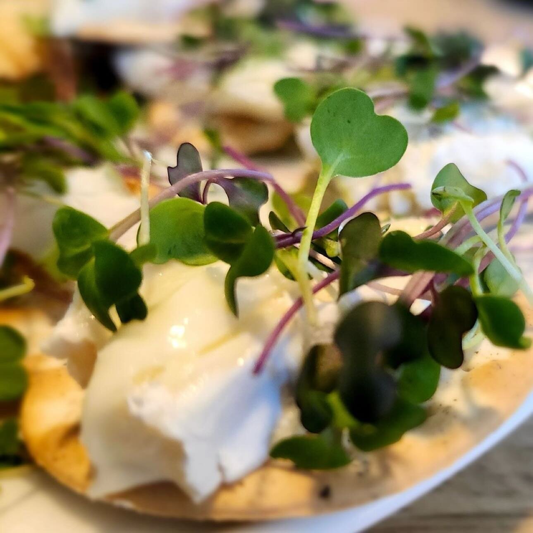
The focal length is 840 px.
The purple microgreen stem @ (x=180, y=187) lies at a distance from the soft white cheese @ (x=184, y=380) of about 0.03 m.
Out of the green microgreen leaf @ (x=366, y=359) and the purple microgreen stem @ (x=180, y=187), closest to the camera is the green microgreen leaf.
The scene depth at the soft white cheese @ (x=184, y=380) is 0.12 m.
The segment joining the spot at pixel (x=125, y=362) and the pale green stem @ (x=307, y=245) has a length of 0.03 m.
